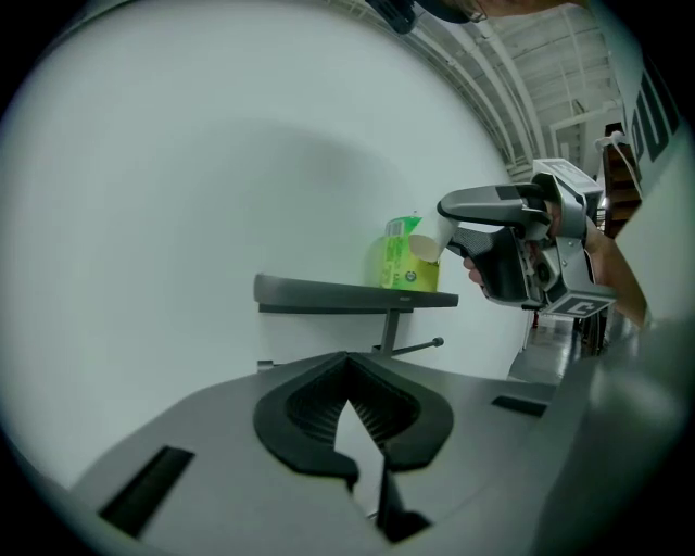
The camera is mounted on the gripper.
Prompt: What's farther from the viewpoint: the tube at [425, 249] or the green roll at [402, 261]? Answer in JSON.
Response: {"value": "green roll"}

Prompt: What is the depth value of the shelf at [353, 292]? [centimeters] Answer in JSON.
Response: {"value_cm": 14.1}

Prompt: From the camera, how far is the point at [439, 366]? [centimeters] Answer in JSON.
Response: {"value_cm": 37.7}

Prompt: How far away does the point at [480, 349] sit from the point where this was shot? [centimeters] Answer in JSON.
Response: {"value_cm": 50.5}

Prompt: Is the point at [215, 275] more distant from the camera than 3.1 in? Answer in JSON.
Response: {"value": true}

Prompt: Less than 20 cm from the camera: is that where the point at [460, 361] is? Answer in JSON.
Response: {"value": false}

